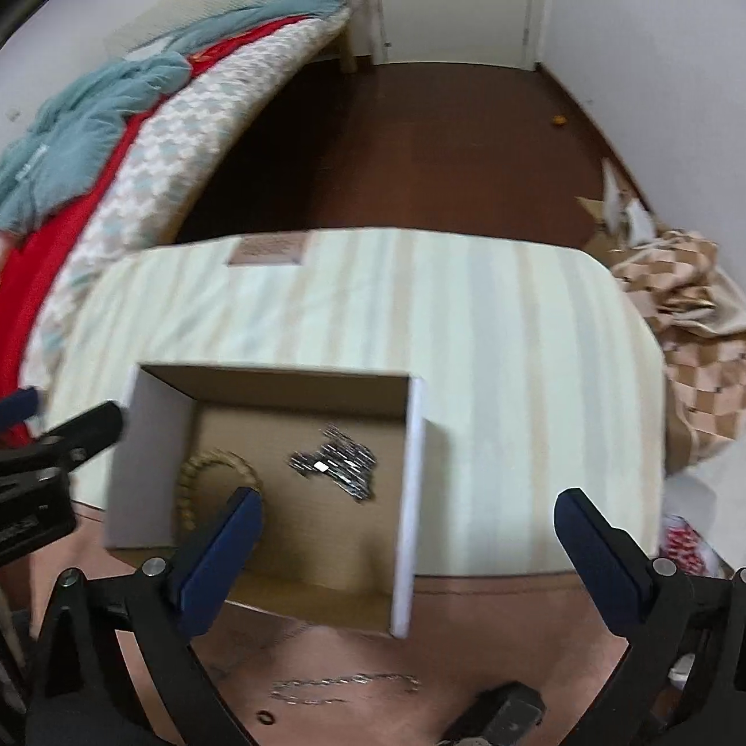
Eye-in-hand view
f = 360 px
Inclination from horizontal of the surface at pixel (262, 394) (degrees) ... 87
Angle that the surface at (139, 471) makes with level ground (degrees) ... 89
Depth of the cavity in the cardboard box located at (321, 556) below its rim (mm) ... 70
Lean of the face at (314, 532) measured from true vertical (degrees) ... 90
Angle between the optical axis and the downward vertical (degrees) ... 23
